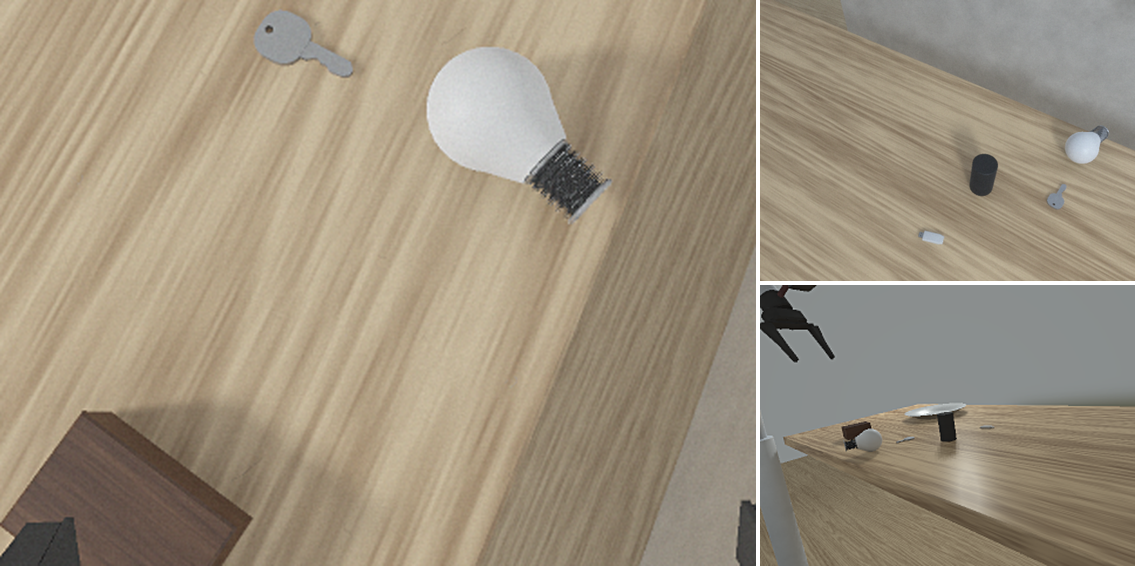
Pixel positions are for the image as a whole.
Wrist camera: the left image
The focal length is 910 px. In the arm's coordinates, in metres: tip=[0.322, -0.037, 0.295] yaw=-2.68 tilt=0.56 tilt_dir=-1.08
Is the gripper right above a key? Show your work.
Key: at (295, 44)
Spot straight below the gripper: (414, 466)
Error right in the image ≈ -0.047 m
Error up in the image ≈ 0.185 m
Image right, in the arm's axes = (cos(yaw), sin(yaw)) = (cos(-2.68), sin(-2.68)) = (-0.895, -0.445)
Image up, in the arm's axes = (-sin(yaw), cos(yaw)) = (0.445, -0.895)
Move = error right × image right + error up × image up = -0.047 × (-0.895, -0.445) + 0.185 × (0.445, -0.895) = (0.124, -0.145) m
New position = tip + move = (0.322, -0.037) + (0.124, -0.145) = (0.446, -0.182) m
Length of the move = √(0.124² + (-0.145)²) = 0.191 m
Lined up (within 0.02 m)? 0.191 ≥ 0.02, so no
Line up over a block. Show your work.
Block: at (131, 512)
Spot straight below the gripper: (414, 466)
Error right in the image ≈ -0.104 m
Error up in the image ≈ -0.012 m
Image right, in the arm's axes = (cos(yaw), sin(yaw)) = (cos(-2.68), sin(-2.68)) = (-0.895, -0.445)
Image up, in the arm's axes = (-sin(yaw), cos(yaw)) = (0.445, -0.895)
Move = error right × image right + error up × image up = -0.104 × (-0.895, -0.445) + (-0.012) × (0.445, -0.895) = (0.088, 0.057) m
New position = tip + move = (0.322, -0.037) + (0.088, 0.057) = (0.410, 0.020) m
Length of the move = √(0.088² + 0.057²) = 0.105 m
Lined up before the move (within 0.02 m)? 0.105 ≥ 0.02, so no
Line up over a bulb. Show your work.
Bulb: at (509, 127)
Spot straight below the gripper: (414, 466)
Error right in the image ≈ 0.042 m
Error up in the image ≈ 0.128 m
Image right, in the arm's axes = (cos(yaw), sin(yaw)) = (cos(-2.68), sin(-2.68)) = (-0.895, -0.445)
Image up, in the arm's axes = (-sin(yaw), cos(yaw)) = (0.445, -0.895)
Move = error right × image right + error up × image up = 0.042 × (-0.895, -0.445) + 0.128 × (0.445, -0.895) = (0.019, -0.133) m
New position = tip + move = (0.322, -0.037) + (0.019, -0.133) = (0.341, -0.170) m
Length of the move = √(0.019² + (-0.133)²) = 0.134 m
Lined up before the move (within 0.02 m)? 0.134 ≥ 0.02, so no
